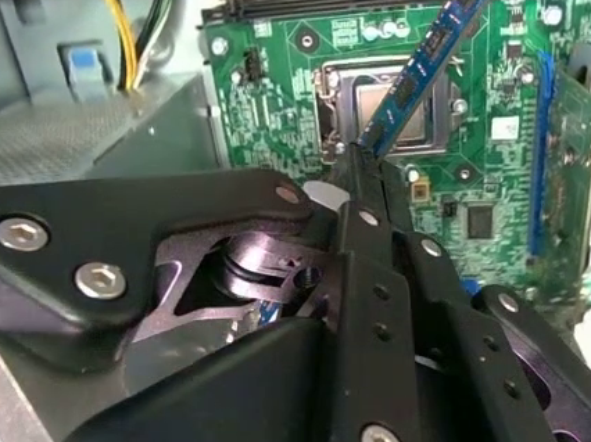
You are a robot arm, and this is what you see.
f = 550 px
Which is at less depth: the motherboard at column 286, row 42 or the surface at column 122, row 317? surface at column 122, row 317
What's the range from the camera to the surface at column 171, row 276 in centimeters? 10.1
Depth to the surface at column 507, row 151, please. Report lengths in centimeters. 27.7
Who's farther from the camera here, the surface at column 407, row 434 or the surface at column 382, row 229? surface at column 382, row 229
Measure the straight-line distance from the surface at column 507, row 151 to the motherboard at column 286, row 42. Report lengths in centimeters. 12.5
For the surface at column 336, row 439 and the surface at column 321, row 45, whose distance to the camera is larger? surface at column 321, row 45
